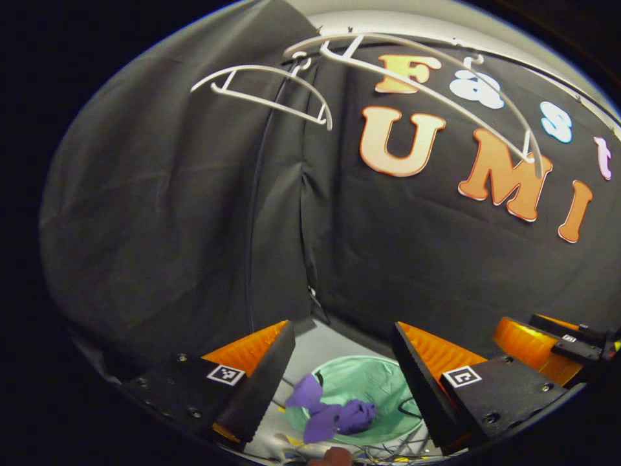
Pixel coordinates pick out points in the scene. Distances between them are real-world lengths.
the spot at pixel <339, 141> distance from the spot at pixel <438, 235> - 21.8in
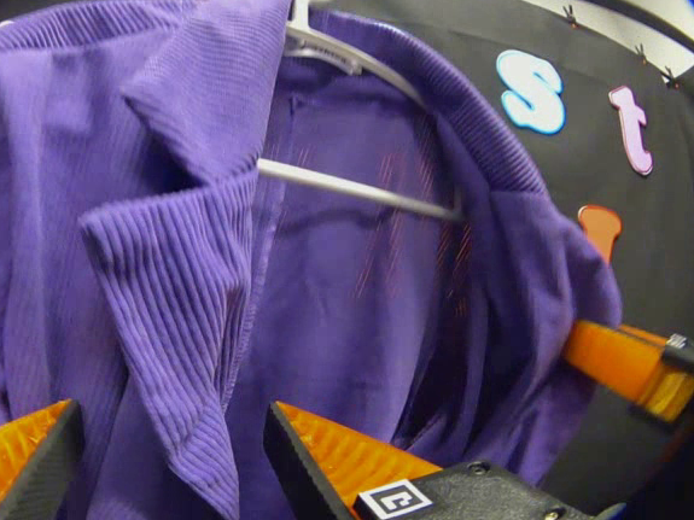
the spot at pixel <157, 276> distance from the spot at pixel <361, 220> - 4.8in
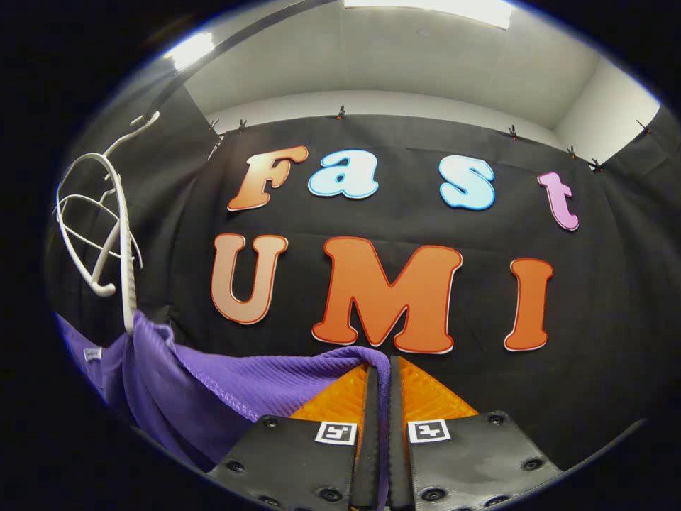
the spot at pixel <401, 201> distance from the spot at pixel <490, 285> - 15.2in
